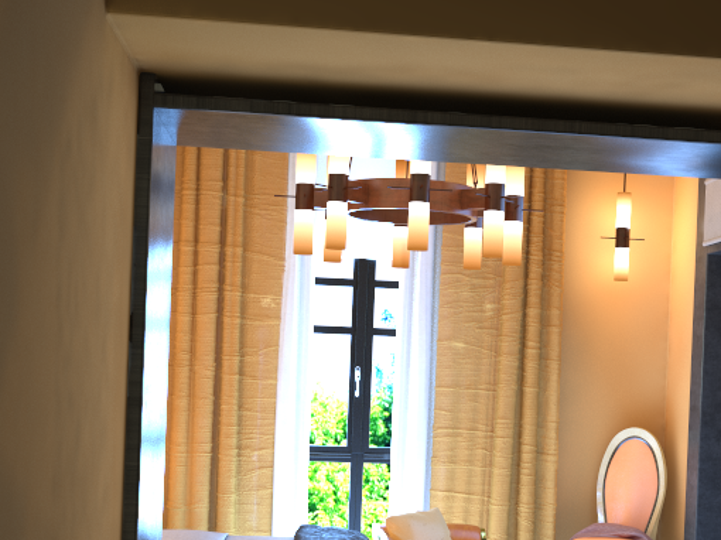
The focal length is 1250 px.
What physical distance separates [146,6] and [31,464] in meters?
1.12

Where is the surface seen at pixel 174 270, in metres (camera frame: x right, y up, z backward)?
(-1.08, -0.01, -7.45)

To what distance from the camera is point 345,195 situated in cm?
540

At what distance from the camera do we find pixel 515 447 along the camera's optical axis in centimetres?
747

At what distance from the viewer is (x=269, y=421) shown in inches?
292

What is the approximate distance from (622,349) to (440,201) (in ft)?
8.68

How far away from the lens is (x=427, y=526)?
6.50 metres

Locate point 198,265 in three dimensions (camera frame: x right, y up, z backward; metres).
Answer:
(-0.93, 0.02, -7.40)

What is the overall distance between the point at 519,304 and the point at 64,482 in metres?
5.20

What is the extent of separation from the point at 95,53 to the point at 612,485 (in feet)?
17.8

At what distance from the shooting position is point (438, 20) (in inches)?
113

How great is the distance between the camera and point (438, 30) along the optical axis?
2.87 m

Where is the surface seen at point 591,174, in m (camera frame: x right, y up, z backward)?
(1.43, 0.59, -7.75)

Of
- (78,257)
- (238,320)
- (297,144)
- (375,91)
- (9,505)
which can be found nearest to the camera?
(9,505)

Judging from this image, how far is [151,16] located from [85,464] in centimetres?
99

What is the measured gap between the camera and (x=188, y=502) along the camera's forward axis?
24.0 ft

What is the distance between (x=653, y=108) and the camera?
11.3 ft

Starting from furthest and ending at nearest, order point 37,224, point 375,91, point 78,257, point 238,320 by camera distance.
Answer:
point 238,320, point 375,91, point 78,257, point 37,224

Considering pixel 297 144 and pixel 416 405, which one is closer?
pixel 297 144

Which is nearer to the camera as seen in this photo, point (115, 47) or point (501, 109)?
point (115, 47)

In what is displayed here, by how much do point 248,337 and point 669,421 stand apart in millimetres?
2619

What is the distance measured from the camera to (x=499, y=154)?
3.81 meters
